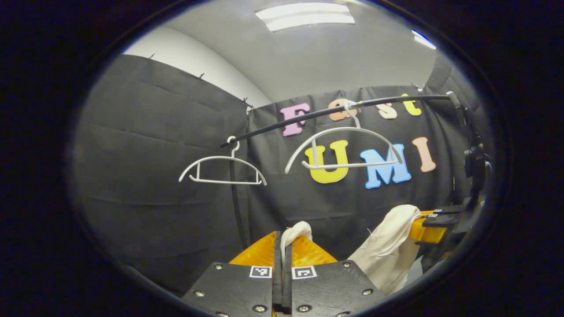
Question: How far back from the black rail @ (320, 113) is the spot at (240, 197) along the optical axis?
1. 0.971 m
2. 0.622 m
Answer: 2.

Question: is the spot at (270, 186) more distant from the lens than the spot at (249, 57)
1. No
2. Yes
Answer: 1.

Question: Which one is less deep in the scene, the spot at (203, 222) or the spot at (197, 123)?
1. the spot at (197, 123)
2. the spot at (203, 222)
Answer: 2.

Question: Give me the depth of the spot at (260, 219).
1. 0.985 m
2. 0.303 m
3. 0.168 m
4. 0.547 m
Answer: 1.

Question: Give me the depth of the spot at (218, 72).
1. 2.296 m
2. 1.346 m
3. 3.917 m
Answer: 2.

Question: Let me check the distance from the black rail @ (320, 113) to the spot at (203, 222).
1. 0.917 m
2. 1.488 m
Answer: 1.

